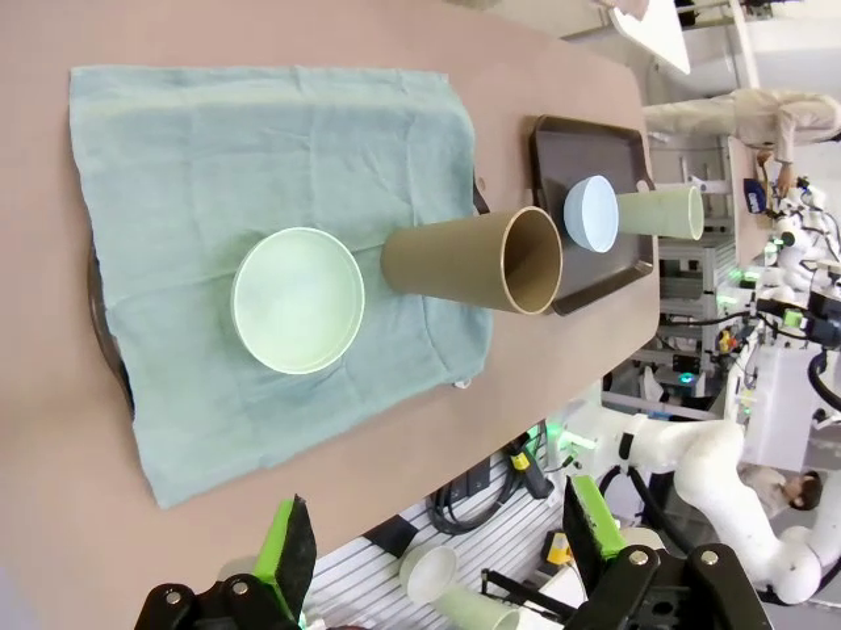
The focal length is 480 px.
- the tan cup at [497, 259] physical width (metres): 0.069
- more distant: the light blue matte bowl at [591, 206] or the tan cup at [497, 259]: light blue matte bowl
